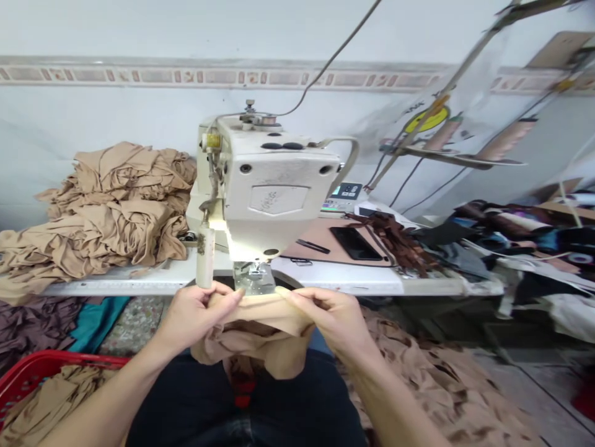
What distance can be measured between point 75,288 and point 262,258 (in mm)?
466

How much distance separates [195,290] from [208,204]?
160 millimetres

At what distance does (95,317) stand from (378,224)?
55.89 inches

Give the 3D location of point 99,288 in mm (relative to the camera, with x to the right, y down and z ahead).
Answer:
(-433, 201, 321)

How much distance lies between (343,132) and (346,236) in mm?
589

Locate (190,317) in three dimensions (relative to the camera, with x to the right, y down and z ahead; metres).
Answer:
(-0.131, 0.161, 0.219)

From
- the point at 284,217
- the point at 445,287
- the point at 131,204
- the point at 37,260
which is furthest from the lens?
the point at 445,287

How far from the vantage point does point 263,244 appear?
222mm

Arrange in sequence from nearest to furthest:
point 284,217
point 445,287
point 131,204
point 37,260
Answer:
1. point 284,217
2. point 37,260
3. point 131,204
4. point 445,287

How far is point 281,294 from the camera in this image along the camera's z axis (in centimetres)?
30.1

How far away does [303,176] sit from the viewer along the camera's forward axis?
0.163m

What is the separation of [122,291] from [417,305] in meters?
1.544

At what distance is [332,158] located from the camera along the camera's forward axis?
16.2 centimetres

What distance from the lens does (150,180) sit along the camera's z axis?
0.482m

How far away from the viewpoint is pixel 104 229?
0.318m

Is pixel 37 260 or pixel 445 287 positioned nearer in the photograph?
pixel 37 260

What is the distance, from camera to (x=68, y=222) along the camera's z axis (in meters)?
0.323

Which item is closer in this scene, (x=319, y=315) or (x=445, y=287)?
(x=319, y=315)

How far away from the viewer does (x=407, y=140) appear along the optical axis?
80.4 cm

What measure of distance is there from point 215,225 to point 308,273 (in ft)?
1.241

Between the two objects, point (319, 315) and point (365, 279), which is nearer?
point (319, 315)

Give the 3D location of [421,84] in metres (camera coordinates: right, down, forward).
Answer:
(0.355, -0.574, 0.784)

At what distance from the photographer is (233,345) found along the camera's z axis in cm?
38.1
